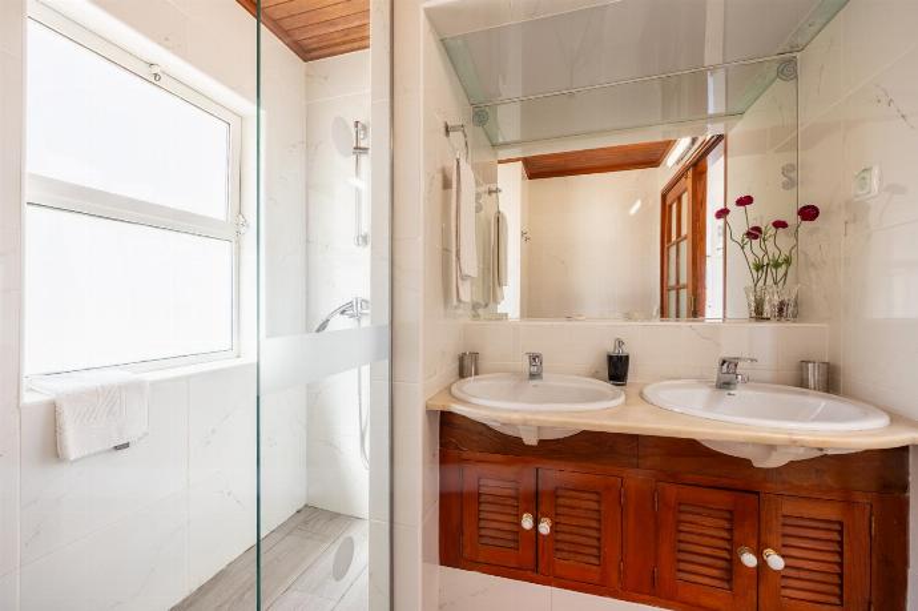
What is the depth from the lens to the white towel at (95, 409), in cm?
118.8
